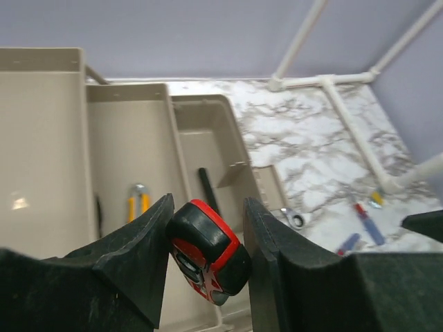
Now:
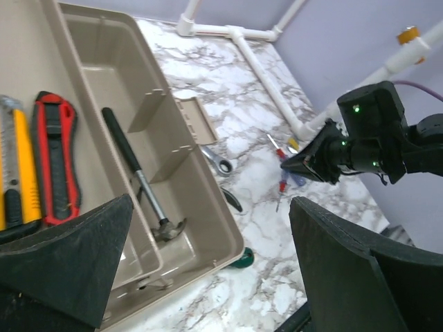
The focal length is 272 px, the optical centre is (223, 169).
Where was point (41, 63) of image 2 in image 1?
[159, 153]
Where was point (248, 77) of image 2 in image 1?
[334, 125]
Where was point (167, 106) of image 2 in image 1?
[246, 174]
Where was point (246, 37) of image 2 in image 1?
[337, 83]
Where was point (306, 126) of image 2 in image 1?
[392, 181]
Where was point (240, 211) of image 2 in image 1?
hidden
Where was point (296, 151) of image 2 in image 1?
[379, 205]
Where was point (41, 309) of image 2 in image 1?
on the gripper
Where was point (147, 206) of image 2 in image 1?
hidden
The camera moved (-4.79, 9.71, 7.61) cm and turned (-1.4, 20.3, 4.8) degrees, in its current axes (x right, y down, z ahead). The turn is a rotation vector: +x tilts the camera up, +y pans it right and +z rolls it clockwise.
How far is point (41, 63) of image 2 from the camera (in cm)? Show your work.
Same point in image 1: (159, 153)
Lens distortion: small
With the camera's turn undone = (159, 153) rotated by (1.4, -20.3, -4.8) degrees = (41, 154)
Shift in y = 154 - 63 = 91 px
Pixels from centre = 154 - 169 = -15 px
Depth = (focal length * move down - pixels from centre * move ahead) / shift = (272 * 9.71 - (-15) * 7.61) / 91 = (2641.12 - (-114.15)) / 91 = 2755.27 / 91 = 30.3 cm
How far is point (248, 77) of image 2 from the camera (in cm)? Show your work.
Same point in image 1: (334, 125)
Lens distortion: small
With the camera's turn undone = (334, 125) rotated by (1.4, -20.3, -4.8) degrees = (228, 117)
Shift in y = 117 - 77 = 40 px
Pixels from centre = 117 - 169 = -52 px
Depth = (focal length * move down - pixels from centre * move ahead) / shift = (272 * 9.71 - (-52) * 7.61) / 40 = (2641.12 - (-395.72)) / 40 = 3036.84 / 40 = 75.9 cm
